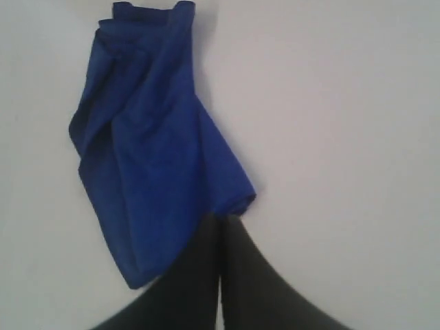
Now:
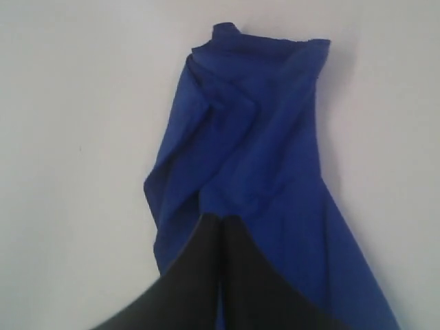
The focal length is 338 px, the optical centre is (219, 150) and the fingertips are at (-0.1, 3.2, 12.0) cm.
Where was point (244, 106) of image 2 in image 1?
[138, 56]
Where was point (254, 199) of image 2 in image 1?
[151, 119]
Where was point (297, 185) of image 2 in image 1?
[179, 102]
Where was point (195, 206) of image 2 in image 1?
[108, 133]
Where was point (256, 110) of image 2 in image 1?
[147, 57]
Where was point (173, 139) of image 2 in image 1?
[89, 89]
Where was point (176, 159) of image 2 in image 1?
[92, 101]
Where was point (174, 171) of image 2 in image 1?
[91, 110]
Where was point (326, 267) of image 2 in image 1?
[202, 154]
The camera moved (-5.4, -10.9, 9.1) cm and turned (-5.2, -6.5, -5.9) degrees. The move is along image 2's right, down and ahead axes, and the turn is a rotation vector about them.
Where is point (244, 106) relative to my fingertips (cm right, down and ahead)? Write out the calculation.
In image 1: (138, 56)
Lens distortion: small
With the camera's turn undone = (138, 56) rotated by (5.2, 6.5, 5.9) degrees = (187, 18)
Disparity in y = 18 - 106 = -88 px
Pixels from centre = 18 - 150 = -132 px
Depth = (focal length * move down - pixels from centre * move ahead) / disparity = (338 * (-10.9) - (-132) * 9.1) / (-88) = (-3684.2 - (-1201.2)) / (-88) = -2483 / (-88) = 28.2 cm
Right of the camera = (x - centre x) * depth / focal length = (244 - 219) * 28.2 / 338 = 2.1 cm
Down from the camera = (y - centre y) * depth / focal length = (106 - 150) * 28.2 / 338 = -3.7 cm
Offset = (right, down, depth) - fingertips = (2.1, -3.7, 28.2) - (-0.1, 3.2, 12.0) = (2.2, -6.9, 16.2) cm
Between the fingers? no
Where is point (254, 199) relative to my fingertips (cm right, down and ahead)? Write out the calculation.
In image 1: (151, 119)
Lens distortion: small
With the camera's turn undone = (151, 119) rotated by (5.2, 6.5, 5.9) degrees = (195, 84)
Disparity in y = 84 - 199 = -115 px
Pixels from centre = 84 - 150 = -66 px
Depth = (focal length * move down - pixels from centre * move ahead) / disparity = (338 * (-10.9) - (-66) * 9.1) / (-115) = (-3684.2 - (-600.6)) / (-115) = -3083.6 / (-115) = 26.8 cm
Right of the camera = (x - centre x) * depth / focal length = (254 - 219) * 26.8 / 338 = 2.8 cm
Down from the camera = (y - centre y) * depth / focal length = (199 - 150) * 26.8 / 338 = 3.9 cm
Offset = (right, down, depth) - fingertips = (2.8, 3.9, 26.8) - (-0.1, 3.2, 12.0) = (2.9, 0.7, 14.8) cm
Between the fingers? no
